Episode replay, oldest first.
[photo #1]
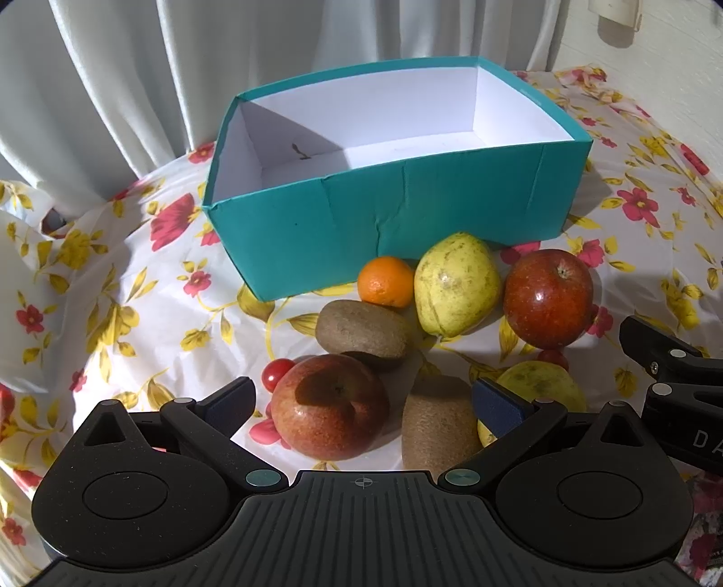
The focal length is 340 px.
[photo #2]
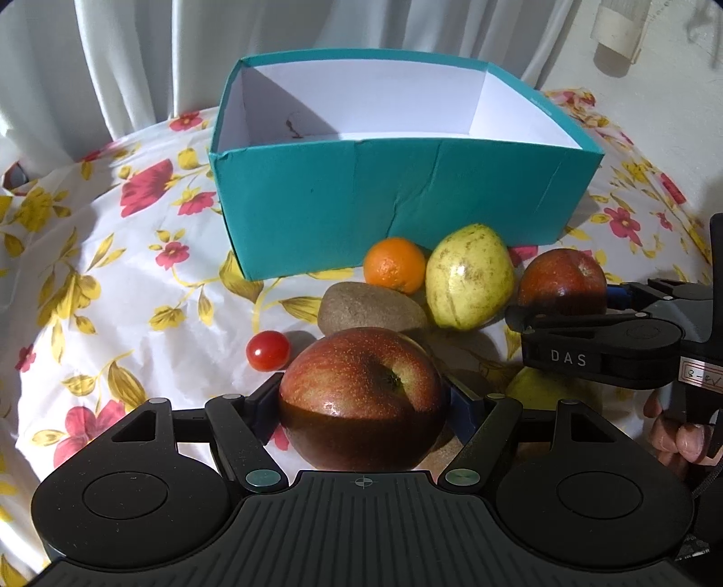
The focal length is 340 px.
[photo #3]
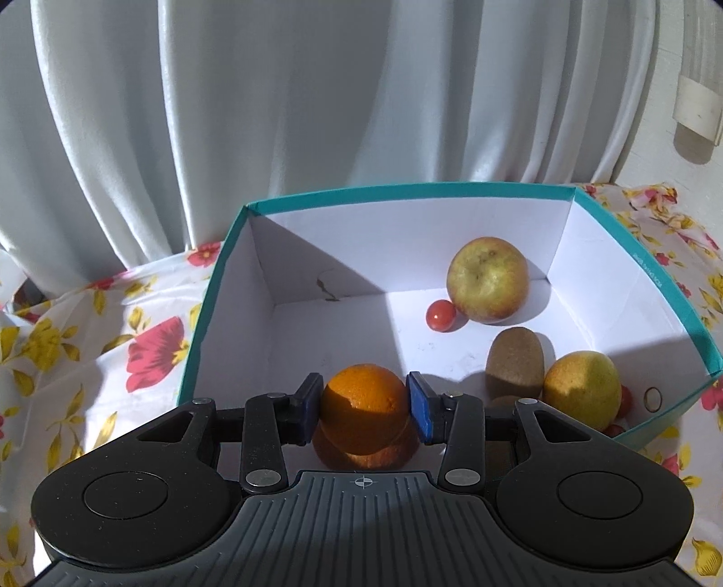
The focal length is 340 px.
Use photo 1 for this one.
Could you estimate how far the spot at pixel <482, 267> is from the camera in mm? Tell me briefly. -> Maybe 207 mm.
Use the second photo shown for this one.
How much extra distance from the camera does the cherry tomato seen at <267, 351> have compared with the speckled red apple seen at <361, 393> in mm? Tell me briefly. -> Something like 86 mm.
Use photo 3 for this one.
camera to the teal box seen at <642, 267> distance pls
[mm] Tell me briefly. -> Roughly 182 mm.
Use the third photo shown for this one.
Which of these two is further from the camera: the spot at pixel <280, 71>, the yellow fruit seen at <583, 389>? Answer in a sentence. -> The spot at pixel <280, 71> is deeper.
